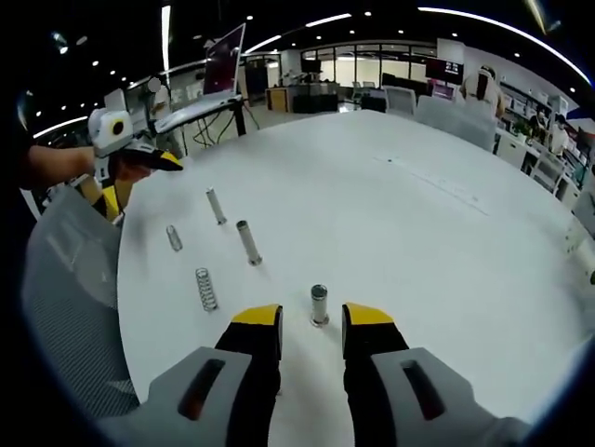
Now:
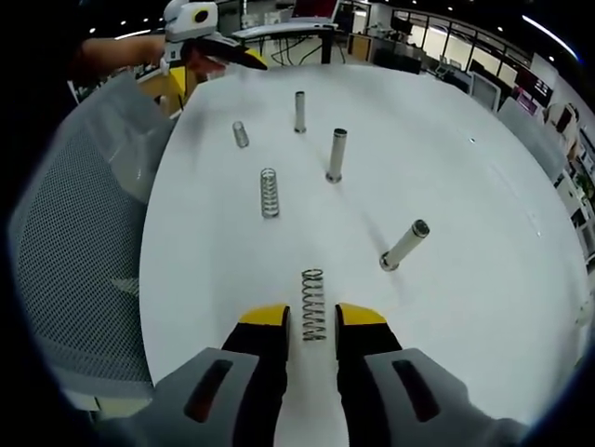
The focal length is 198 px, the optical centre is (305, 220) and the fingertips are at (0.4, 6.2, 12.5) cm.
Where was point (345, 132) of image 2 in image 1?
[246, 223]
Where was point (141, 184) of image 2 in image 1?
[107, 289]
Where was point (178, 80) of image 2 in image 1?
[111, 200]
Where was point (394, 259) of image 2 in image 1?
[321, 315]
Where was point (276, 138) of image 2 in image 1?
[203, 234]
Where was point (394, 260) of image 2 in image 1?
[321, 315]
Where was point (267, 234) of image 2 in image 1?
[211, 322]
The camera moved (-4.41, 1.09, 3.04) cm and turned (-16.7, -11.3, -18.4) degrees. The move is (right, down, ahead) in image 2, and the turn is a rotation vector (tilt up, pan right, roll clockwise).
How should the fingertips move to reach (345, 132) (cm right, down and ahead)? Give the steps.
In image 1: (246, 223)
Lens distortion: too large to triangulate
Estimated depth ≈ 15.3 cm
Right of the camera ≈ 3.3 cm
Down from the camera ≈ -7.4 cm
Offset = (right, down, depth) − fingertips = (3.3, -7.4, 15.3) − (0.4, 6.2, 12.5) = (2.9, -13.6, 2.8) cm
Between the fingers? no
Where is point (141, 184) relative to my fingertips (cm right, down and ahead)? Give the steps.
In image 1: (107, 289)
Lens distortion: too large to triangulate
Estimated depth ≈ 20.0 cm
Right of the camera ≈ -22.6 cm
Down from the camera ≈ -4.9 cm
Offset = (right, down, depth) − fingertips = (-22.6, -4.9, 20.0) − (0.4, 6.2, 12.5) = (-23.0, -11.1, 7.5) cm
Between the fingers? no
